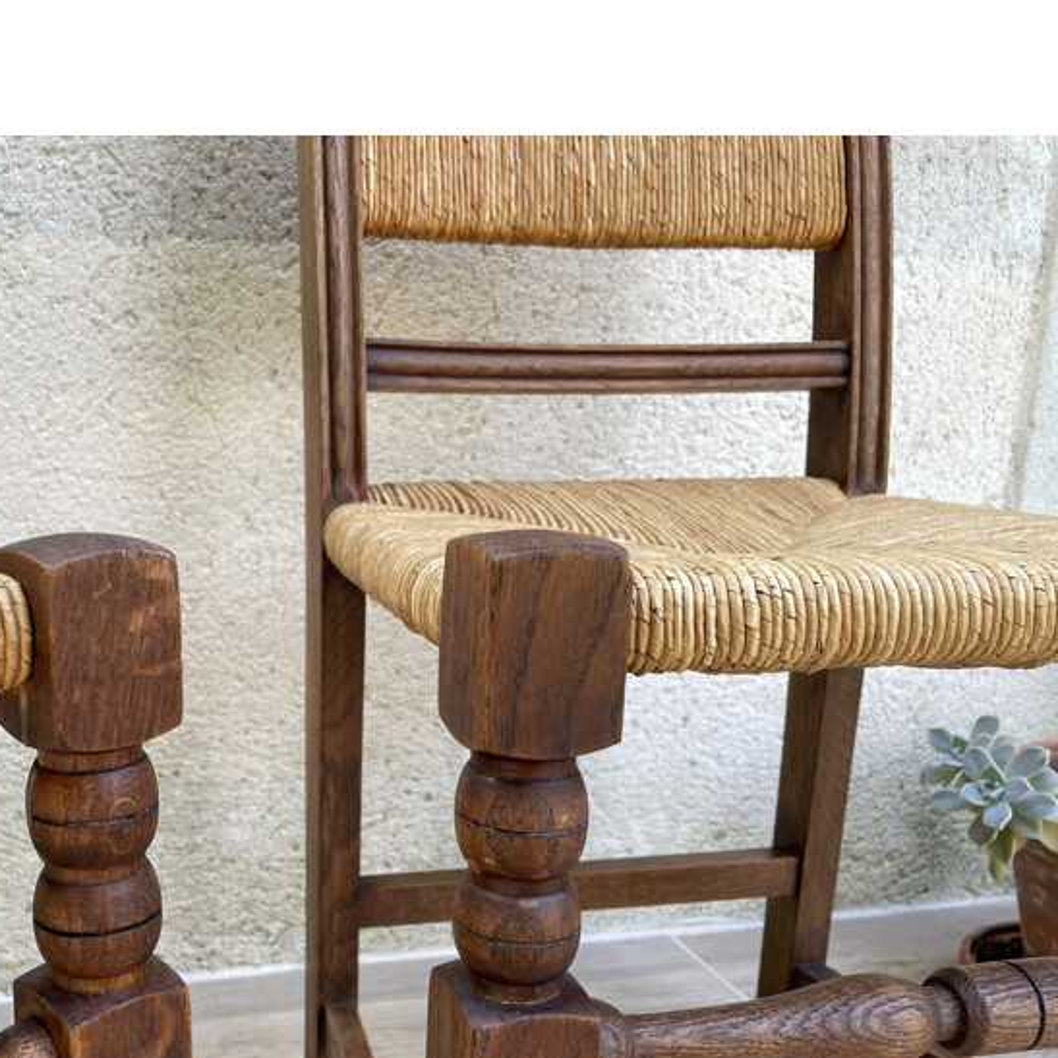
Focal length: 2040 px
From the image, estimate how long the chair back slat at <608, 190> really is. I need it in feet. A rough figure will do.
1 foot.

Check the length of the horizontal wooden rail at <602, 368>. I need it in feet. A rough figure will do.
1 foot.

